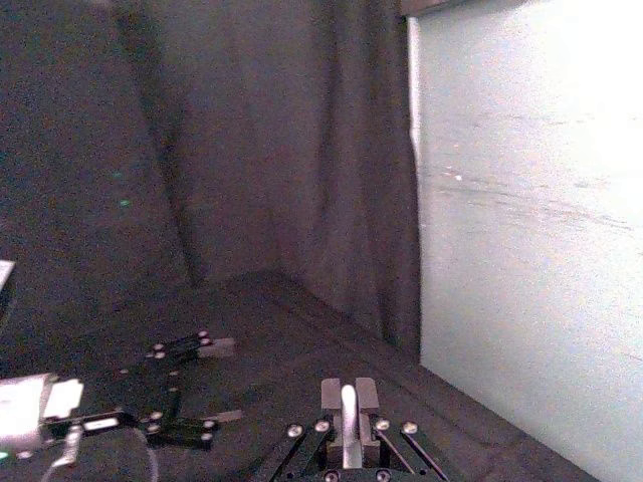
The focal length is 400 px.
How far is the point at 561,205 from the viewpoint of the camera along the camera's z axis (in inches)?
24.05

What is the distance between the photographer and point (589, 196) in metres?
0.57

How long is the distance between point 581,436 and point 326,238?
0.59 meters

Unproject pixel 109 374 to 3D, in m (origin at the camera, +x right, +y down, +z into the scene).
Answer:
(-0.187, 0.117, 0.347)

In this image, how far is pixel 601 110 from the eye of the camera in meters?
0.53

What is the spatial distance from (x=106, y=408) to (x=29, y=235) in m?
0.48

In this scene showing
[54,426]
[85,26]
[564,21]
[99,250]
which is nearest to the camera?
[54,426]

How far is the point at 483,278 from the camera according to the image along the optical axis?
768 mm

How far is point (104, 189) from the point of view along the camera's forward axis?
26.99 inches

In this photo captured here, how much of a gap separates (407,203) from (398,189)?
0.113ft

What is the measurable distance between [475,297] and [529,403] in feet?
0.72

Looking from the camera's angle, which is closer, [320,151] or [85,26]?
[85,26]

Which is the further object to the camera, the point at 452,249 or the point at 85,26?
the point at 452,249

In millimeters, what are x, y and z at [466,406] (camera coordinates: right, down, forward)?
(164, 185, 442)

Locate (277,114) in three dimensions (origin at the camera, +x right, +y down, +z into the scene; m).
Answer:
(-0.084, -0.245, 0.764)

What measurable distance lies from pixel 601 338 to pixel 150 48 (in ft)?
2.84

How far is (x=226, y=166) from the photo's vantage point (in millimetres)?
770

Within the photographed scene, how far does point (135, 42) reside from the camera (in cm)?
64.3

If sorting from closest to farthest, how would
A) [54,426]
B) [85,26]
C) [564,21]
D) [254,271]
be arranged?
[54,426] → [564,21] → [85,26] → [254,271]

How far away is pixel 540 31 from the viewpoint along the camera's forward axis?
0.57 meters

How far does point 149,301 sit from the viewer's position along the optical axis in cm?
77.5

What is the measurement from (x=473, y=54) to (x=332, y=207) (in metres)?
0.39

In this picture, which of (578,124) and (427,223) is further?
(427,223)
